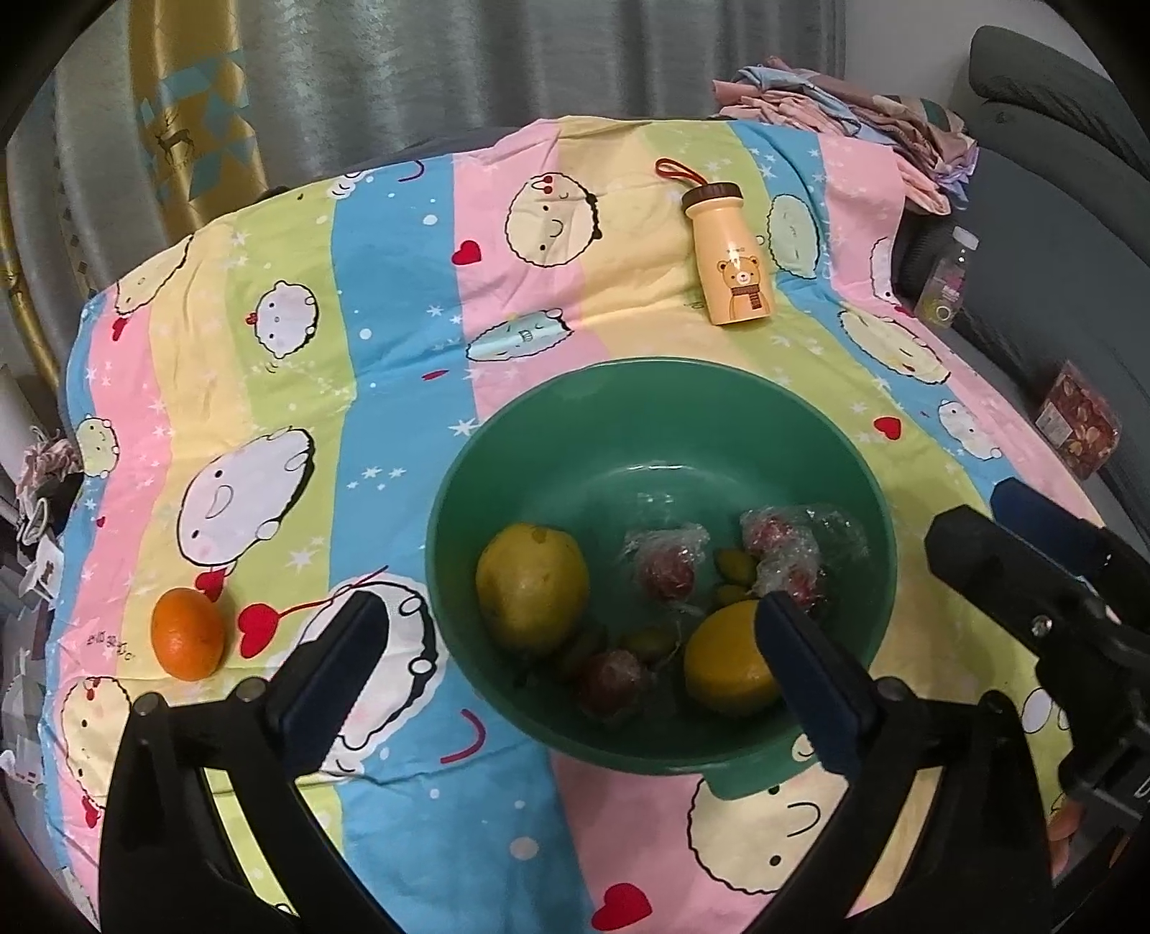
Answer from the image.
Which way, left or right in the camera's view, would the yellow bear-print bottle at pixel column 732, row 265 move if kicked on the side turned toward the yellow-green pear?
Right.
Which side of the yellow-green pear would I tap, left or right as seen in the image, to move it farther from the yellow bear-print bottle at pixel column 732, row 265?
Right.
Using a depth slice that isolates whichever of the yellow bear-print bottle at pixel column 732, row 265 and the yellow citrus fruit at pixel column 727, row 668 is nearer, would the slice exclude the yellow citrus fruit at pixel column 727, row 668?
No.
